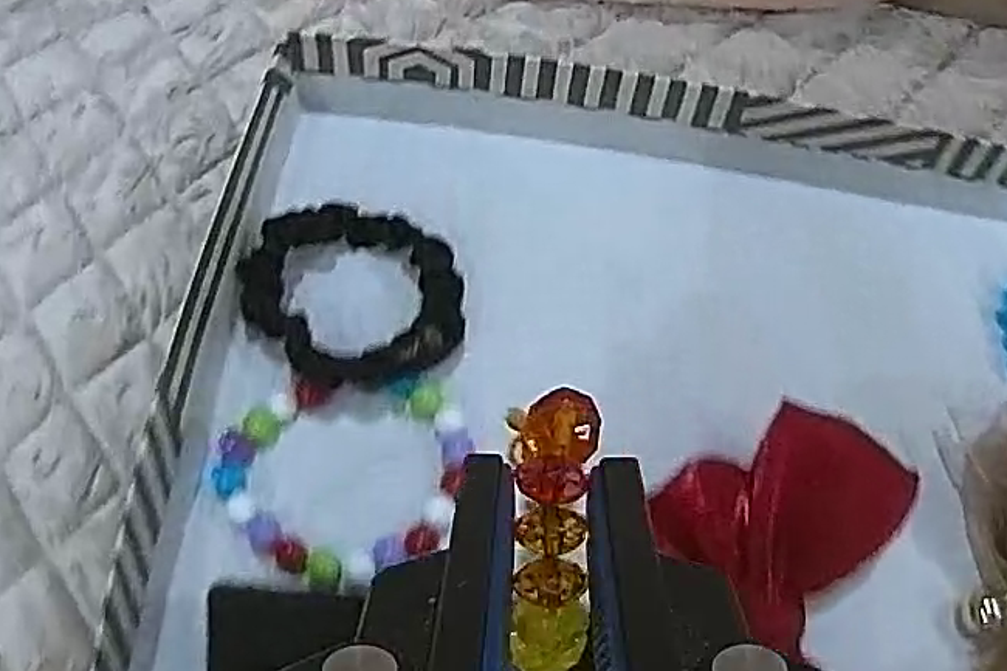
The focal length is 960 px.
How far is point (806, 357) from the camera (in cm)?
28.9
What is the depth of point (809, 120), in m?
0.299
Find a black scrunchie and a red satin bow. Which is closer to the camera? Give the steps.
Black scrunchie: at (439, 329), depth: about 27.1 cm
Red satin bow: at (817, 504), depth: about 24.0 cm
Compare the depths: 24.0 < 27.1
Answer: red satin bow
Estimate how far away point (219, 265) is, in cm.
26.0
